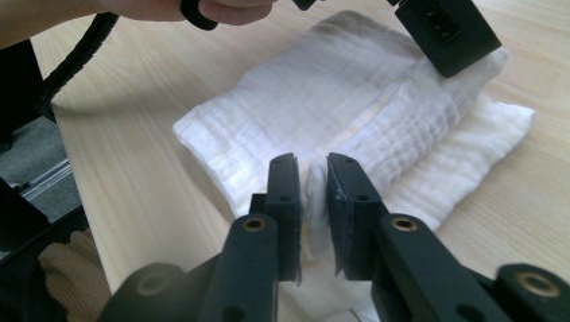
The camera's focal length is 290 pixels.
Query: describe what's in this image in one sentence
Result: A black gripper pinches a white, crinkly folded cloth on a light wood table, with a person's hand and another black device at the top of the frame.
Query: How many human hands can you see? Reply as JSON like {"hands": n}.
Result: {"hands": 1}
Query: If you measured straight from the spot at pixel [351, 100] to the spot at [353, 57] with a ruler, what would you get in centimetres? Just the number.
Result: 3.2
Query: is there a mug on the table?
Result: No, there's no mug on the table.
